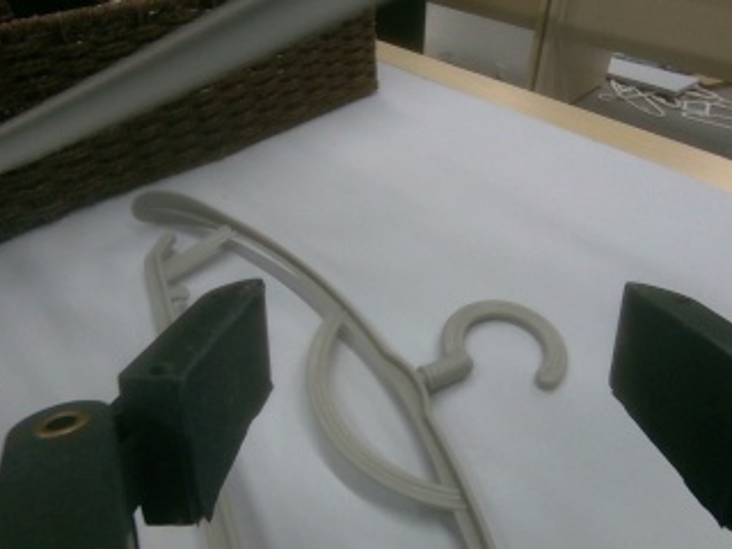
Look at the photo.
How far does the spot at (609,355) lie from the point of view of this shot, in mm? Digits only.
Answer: 250
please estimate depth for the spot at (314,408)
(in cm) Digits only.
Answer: 22.6
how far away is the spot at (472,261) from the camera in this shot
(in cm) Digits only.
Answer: 30.8
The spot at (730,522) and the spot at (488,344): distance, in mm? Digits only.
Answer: 191
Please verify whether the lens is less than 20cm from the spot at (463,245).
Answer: No
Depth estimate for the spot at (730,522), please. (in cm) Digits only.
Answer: 6.9
